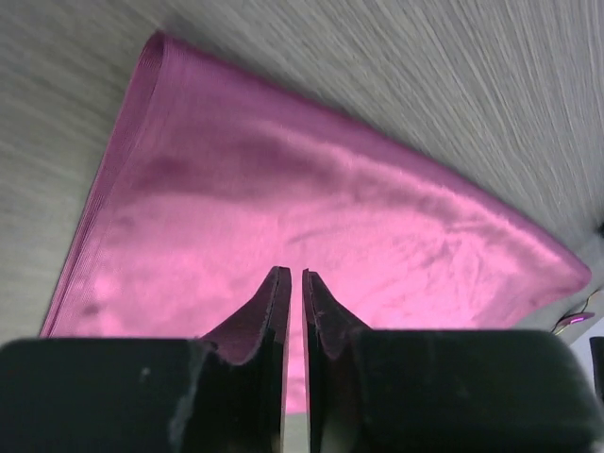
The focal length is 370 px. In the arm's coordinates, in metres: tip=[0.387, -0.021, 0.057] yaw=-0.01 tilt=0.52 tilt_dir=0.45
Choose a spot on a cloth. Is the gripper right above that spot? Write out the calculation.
Cloth: at (229, 179)
Spot straight below the gripper: (252, 215)
Gap right in the picture ≈ -0.009 m
Gap up in the picture ≈ 0.023 m
Picture right, in the arm's axes = (cos(yaw), sin(yaw)) = (cos(-0.01), sin(-0.01)) = (1.000, -0.010)
Picture up, in the arm's axes = (-sin(yaw), cos(yaw)) = (0.010, 1.000)
Move = gap right × picture right + gap up × picture up = -0.009 × (1.000, -0.010) + 0.023 × (0.010, 1.000) = (-0.009, 0.023) m
Goal = tip + move = (0.387, -0.021) + (-0.009, 0.023) = (0.378, 0.002) m
Length of the move = √((-0.009)² + 0.023²) = 0.025 m
Lined up (within 0.02 m)? 0.025 ≥ 0.02, so no
